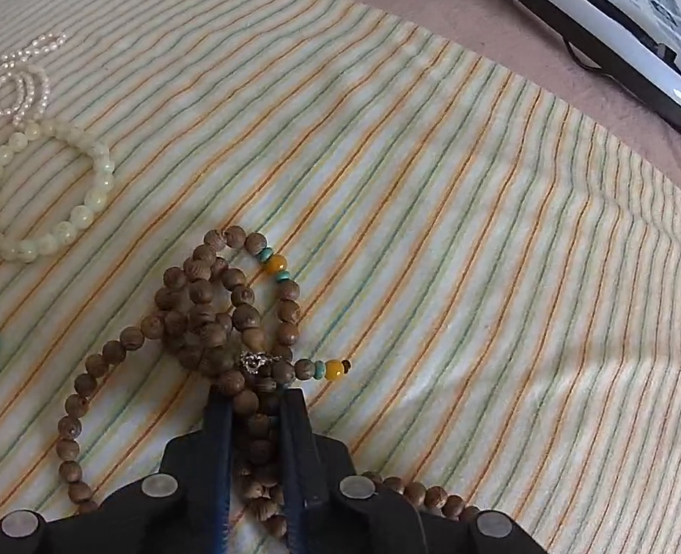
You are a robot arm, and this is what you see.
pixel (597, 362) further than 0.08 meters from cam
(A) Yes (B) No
A
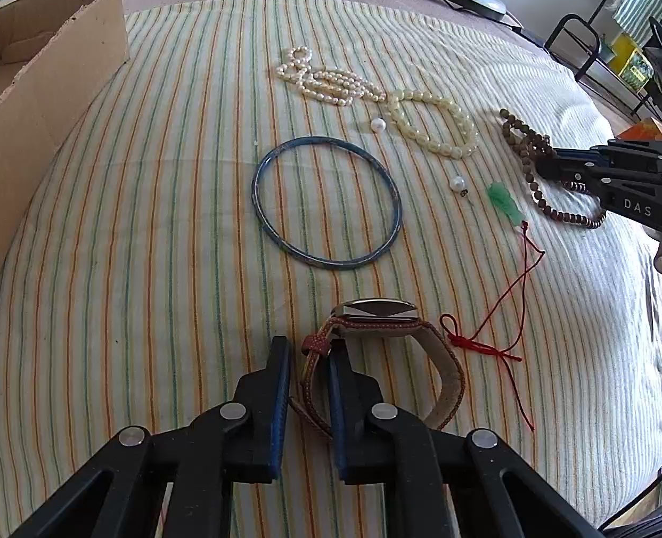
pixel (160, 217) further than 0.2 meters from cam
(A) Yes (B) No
B
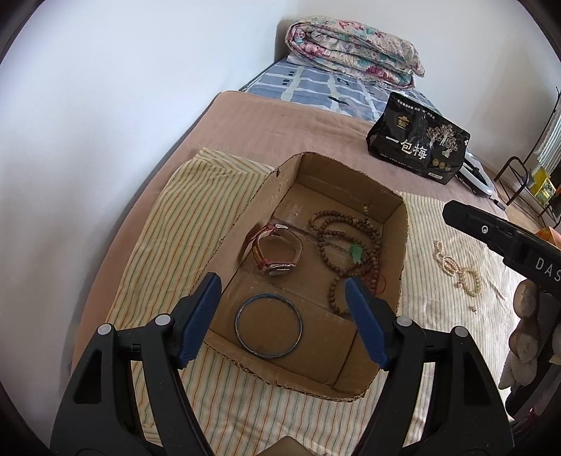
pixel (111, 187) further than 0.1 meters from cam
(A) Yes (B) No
A
